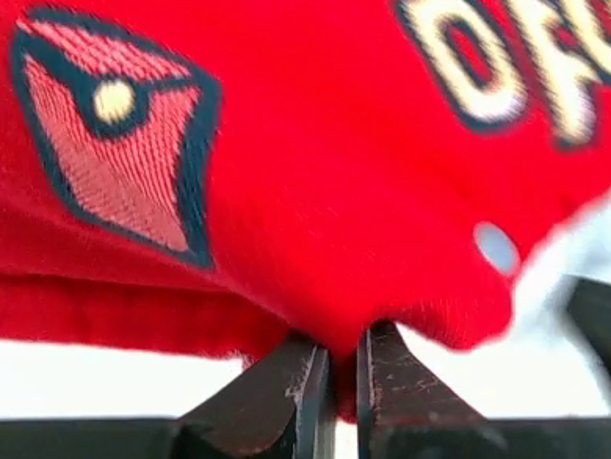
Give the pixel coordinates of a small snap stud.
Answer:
[497, 243]

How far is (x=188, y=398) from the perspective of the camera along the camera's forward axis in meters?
0.293

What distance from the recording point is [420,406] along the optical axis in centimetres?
8.1

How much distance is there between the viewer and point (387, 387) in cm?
8.9

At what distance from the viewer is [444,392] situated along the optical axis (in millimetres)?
87

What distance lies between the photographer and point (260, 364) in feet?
0.334

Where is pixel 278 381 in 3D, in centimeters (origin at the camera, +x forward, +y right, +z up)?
(9.4, -0.4, -2.3)

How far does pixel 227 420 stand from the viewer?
0.078 meters

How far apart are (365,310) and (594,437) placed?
0.296 feet

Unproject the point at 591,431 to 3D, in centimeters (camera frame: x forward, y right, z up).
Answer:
(3.2, 1.6, -1.1)

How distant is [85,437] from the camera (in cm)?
3.5

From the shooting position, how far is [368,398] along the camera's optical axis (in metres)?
0.086

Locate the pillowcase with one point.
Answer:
[262, 96]
